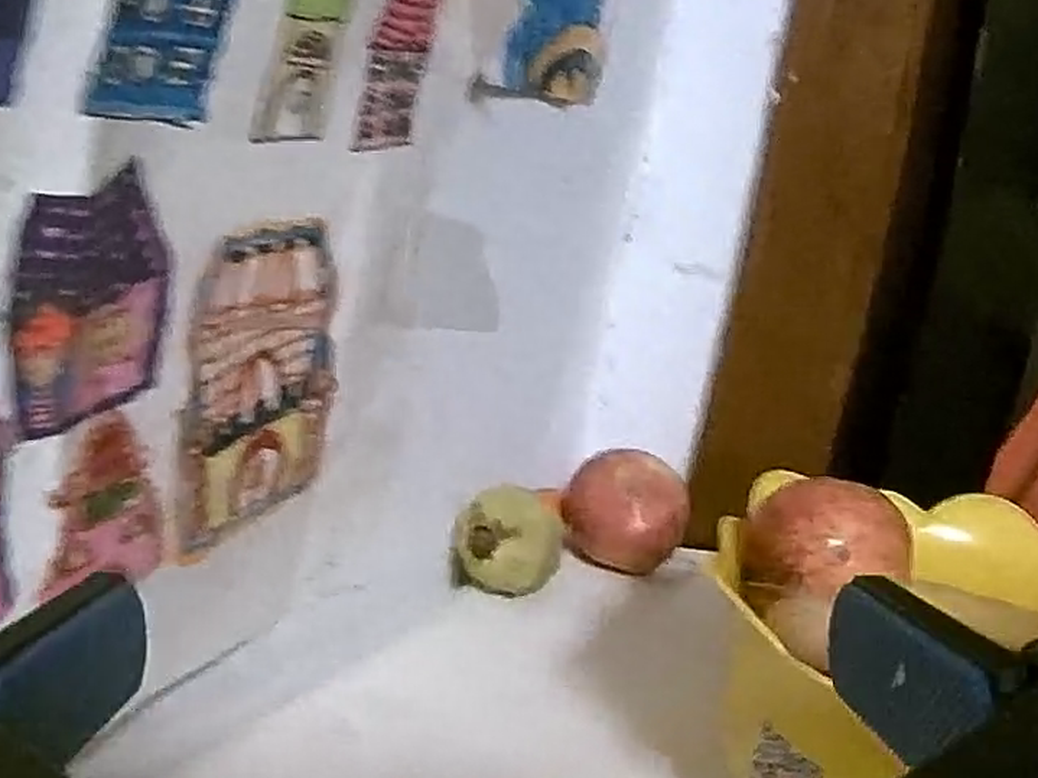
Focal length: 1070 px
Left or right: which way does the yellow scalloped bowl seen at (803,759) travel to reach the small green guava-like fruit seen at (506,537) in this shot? left
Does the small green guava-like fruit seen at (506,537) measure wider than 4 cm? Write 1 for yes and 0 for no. 1
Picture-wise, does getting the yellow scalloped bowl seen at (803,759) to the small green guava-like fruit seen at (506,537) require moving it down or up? up
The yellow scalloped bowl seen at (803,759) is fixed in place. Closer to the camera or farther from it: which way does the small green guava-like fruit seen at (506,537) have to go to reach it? closer
